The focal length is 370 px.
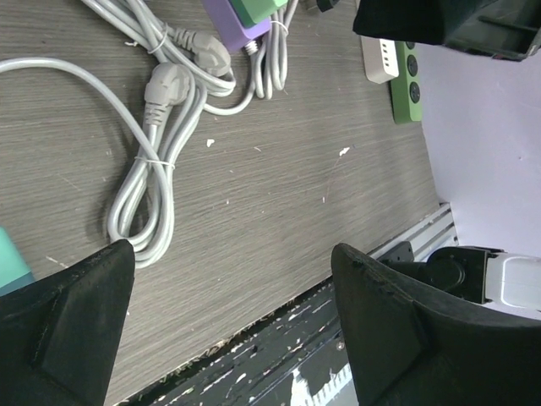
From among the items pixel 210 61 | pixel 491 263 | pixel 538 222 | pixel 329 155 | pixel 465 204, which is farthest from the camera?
pixel 465 204

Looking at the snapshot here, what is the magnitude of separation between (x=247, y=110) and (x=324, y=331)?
0.925 ft

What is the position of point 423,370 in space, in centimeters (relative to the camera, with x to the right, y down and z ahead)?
(3.2, 3.5, 7.8)

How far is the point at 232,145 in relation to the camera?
1.267 feet

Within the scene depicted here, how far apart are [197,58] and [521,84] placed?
57.7cm

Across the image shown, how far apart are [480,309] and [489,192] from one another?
728mm

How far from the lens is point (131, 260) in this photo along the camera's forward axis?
14.2 cm

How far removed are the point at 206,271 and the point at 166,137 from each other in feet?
0.430

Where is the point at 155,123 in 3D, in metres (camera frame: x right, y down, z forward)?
(-0.093, -0.065, 0.288)

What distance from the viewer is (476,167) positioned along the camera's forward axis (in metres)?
0.719

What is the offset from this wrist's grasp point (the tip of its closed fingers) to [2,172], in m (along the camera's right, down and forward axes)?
(-0.170, -0.040, 0.087)

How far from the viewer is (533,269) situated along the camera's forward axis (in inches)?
16.11

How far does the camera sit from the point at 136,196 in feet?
0.927

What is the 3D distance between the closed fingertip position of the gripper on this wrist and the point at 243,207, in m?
0.239

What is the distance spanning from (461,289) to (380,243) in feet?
0.475

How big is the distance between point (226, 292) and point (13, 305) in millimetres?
292

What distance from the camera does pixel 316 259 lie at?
0.462 metres

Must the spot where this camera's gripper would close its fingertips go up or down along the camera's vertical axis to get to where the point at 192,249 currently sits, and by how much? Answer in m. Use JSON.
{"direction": "down", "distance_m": 0.025}

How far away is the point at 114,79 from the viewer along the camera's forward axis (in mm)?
301

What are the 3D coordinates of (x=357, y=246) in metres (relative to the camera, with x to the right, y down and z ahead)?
(0.122, 0.061, 0.529)

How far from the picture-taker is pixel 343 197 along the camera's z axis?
1.699 ft

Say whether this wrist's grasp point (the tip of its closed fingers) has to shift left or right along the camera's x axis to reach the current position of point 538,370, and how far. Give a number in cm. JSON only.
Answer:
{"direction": "right", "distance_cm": 5.3}

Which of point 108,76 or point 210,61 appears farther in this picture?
point 210,61

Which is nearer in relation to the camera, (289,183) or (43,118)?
(43,118)

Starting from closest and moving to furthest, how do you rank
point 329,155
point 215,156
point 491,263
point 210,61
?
point 210,61, point 215,156, point 491,263, point 329,155

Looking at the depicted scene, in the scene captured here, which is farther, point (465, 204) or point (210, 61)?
point (465, 204)

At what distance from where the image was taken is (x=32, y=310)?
73 mm
